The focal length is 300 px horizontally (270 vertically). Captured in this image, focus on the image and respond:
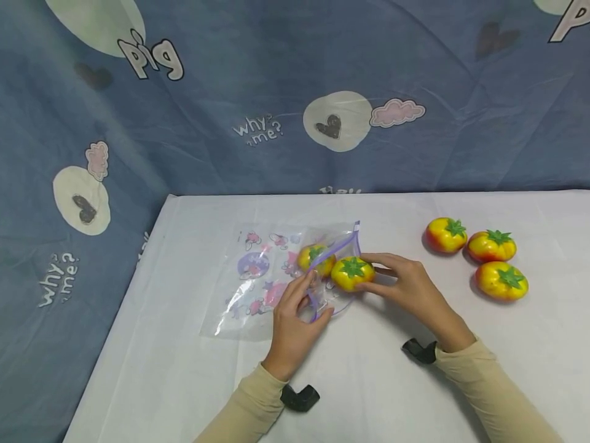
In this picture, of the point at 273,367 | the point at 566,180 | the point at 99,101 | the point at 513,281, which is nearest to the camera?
the point at 273,367

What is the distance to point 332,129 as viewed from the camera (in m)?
0.53

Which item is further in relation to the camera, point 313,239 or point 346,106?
point 313,239

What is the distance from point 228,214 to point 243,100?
0.948 ft

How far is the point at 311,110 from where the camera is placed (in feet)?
1.65

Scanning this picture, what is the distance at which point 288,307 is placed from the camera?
0.45 m

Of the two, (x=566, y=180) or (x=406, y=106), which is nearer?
(x=406, y=106)

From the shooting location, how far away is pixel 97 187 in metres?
0.53

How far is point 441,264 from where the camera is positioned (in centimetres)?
56.7

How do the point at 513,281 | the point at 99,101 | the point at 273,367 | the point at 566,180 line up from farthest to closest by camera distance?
the point at 566,180 → the point at 99,101 → the point at 513,281 → the point at 273,367

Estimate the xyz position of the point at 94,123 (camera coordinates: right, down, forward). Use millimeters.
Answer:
(-365, -198, 546)

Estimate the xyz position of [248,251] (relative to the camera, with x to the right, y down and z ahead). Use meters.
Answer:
(-0.097, 0.070, 0.624)

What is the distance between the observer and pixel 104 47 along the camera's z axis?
449mm

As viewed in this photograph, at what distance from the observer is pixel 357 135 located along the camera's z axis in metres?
0.55

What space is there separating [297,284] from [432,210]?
34.8 centimetres

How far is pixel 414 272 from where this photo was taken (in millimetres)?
436

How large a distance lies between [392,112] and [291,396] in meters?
0.53

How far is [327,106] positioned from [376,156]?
17.5cm

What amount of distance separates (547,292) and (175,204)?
0.77m

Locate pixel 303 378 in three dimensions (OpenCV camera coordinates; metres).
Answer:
(0.013, 0.276, 0.470)

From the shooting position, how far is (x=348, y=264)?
0.50m

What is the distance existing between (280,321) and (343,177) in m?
0.36

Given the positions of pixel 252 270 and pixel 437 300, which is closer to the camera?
pixel 437 300
